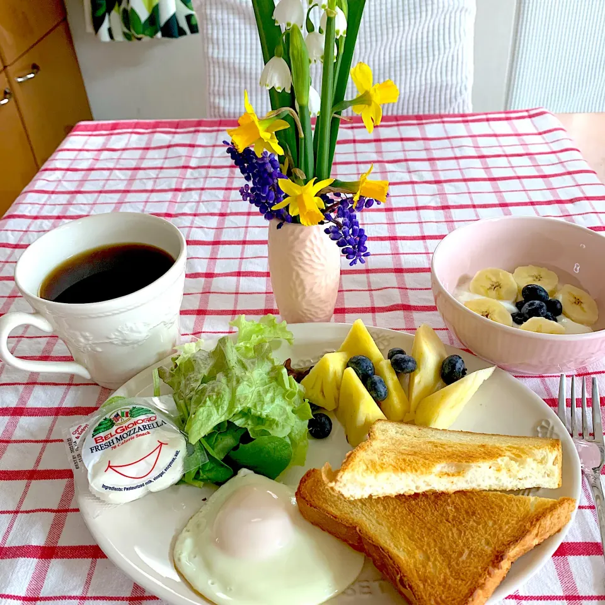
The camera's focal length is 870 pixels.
- What's the z-distance of the green lettuce leaf @ 240,403 from the camera, in centimetres? A rough figure will do. Use a full sentence.
- The image puts the green lettuce leaf @ 240,403 at a depth of 45 centimeters.
- Planning a pinch grasp on the white ceramic vase: how wide is it, in centimetres? A rough figure will do. Use a full sentence.
- To fit around the white ceramic vase, the fingers should spread 4 centimeters.
- The banana slice @ 536,278 and the mozzarella cheese snack package: which of them is farther from the lens? Use a full sentence.
- Between the banana slice @ 536,278 and the mozzarella cheese snack package, the greater distance from the camera belongs to the banana slice.
